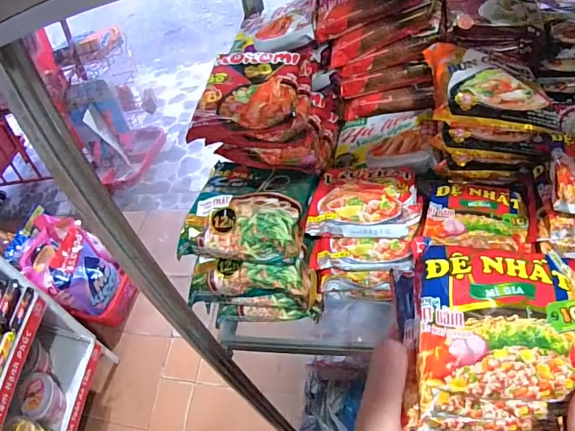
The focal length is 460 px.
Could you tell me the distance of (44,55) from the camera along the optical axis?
1854 millimetres

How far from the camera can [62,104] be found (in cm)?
177.5

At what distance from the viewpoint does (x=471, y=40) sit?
1.764 feet

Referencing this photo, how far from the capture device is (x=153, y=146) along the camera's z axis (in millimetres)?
2196
